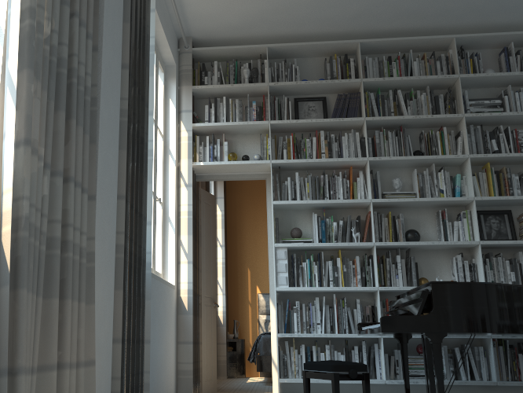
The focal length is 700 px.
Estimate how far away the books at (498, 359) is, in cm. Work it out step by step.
Edges: (495, 339), (501, 380)
Physical size ≈ 34.1 cm
Size in pixels = √((501 - 495)² + (380 - 339)²) = 41 px
Distance = focal length · physical size / size in pixels = 700 · 34.1 / 41 = 582.2 cm
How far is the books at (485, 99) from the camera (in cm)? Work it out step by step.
Edges: (469, 100), (501, 100)
Physical size ≈ 29.2 cm
Size in pixels = 501 - 469 = 32 px
Distance = focal length · physical size / size in pixels = 700 · 29.2 / 32 = 638.8 cm
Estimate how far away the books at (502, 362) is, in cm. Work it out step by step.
Edges: (501, 339), (505, 380)
Physical size ≈ 33.8 cm
Size in pixels = √((505 - 501)² + (380 - 339)²) = 41 px
Distance = focal length · physical size / size in pixels = 700 · 33.8 / 41 = 577.1 cm
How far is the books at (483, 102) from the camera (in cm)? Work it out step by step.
Edges: (468, 102), (502, 102)
Physical size ≈ 29.9 cm
Size in pixels = 502 - 468 = 34 px
Distance = focal length · physical size / size in pixels = 700 · 29.9 / 34 = 615.6 cm
